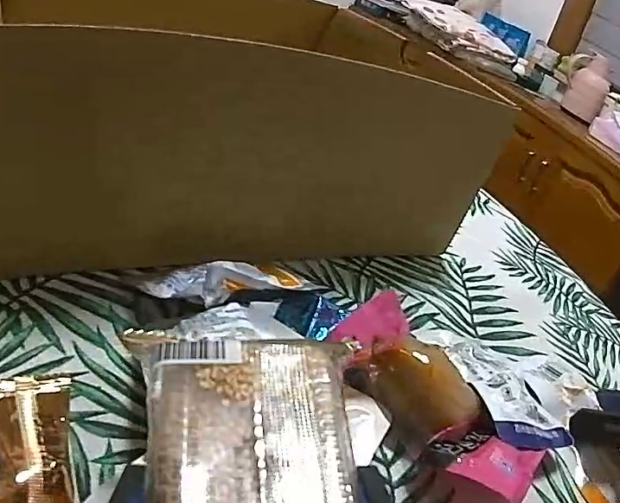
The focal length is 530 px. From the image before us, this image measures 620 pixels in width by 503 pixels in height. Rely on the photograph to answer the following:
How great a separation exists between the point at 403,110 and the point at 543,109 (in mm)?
1489

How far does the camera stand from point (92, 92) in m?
0.19

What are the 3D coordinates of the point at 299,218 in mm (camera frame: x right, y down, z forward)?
(-6, -18, 292)

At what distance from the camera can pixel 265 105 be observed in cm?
23.3

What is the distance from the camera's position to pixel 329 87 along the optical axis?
0.24 meters

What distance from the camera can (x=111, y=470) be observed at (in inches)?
6.57

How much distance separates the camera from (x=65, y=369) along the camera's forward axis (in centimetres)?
19.6

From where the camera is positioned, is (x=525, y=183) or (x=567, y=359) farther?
(x=525, y=183)

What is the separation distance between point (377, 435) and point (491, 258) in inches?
9.75

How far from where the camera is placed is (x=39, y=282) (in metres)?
0.23

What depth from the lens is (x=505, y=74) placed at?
5.595 ft

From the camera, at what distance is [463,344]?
283 millimetres

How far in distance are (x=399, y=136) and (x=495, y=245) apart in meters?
0.20

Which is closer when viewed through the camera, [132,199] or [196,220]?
[132,199]

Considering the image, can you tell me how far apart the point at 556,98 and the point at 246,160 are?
5.967ft

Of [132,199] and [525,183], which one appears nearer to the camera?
[132,199]

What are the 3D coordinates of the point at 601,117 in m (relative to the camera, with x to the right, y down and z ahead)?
(0.935, -0.464, 1.493)

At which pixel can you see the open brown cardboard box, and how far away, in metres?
(209,141), 0.233 metres
